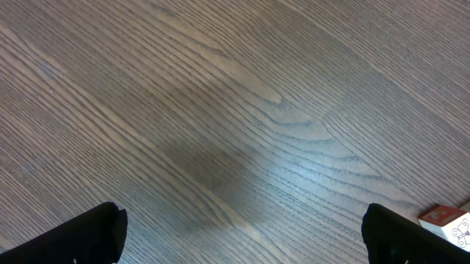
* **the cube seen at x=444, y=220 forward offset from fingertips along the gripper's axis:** 9.5 centimetres
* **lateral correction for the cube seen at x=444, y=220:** Right
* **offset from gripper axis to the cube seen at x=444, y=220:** Right: 19.9 centimetres, down: 10.2 centimetres
